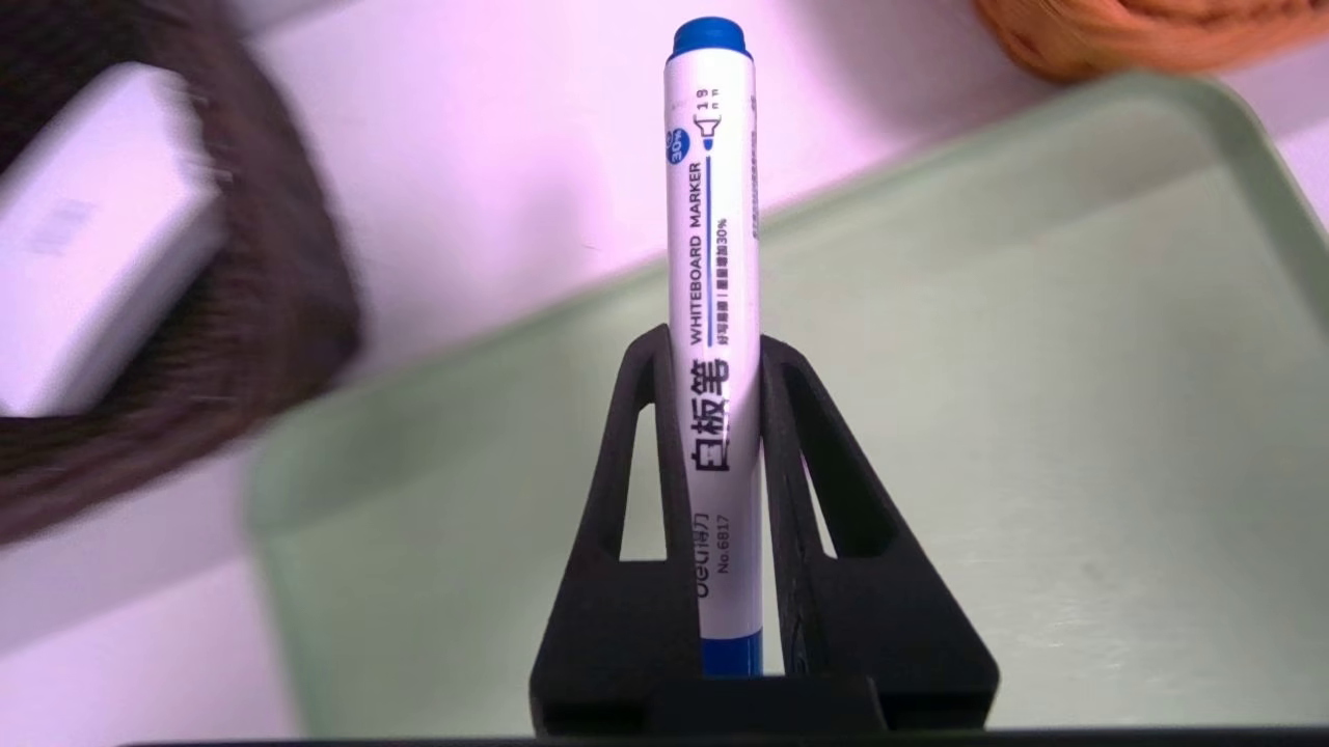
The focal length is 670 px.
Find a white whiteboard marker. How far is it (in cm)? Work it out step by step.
Pixel: (711, 258)
Endpoints: (672, 348), (759, 346)
Size in pixels = √((759 − 672)² + (348 − 346)²) = 87 px
Real size ≈ 1.5 cm
Distance = focal length × real size / size in pixels = 670 × 1.5 / 87 = 11.6 cm
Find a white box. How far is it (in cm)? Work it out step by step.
Pixel: (95, 229)
Endpoints: (110, 73), (110, 380)
Size in pixels = 380 − 73 = 307 px
Real size ≈ 10.7 cm
Distance = focal length × real size / size in pixels = 670 × 10.7 / 307 = 23.4 cm
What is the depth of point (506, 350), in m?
0.26
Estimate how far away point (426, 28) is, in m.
0.29
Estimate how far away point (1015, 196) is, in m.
0.24
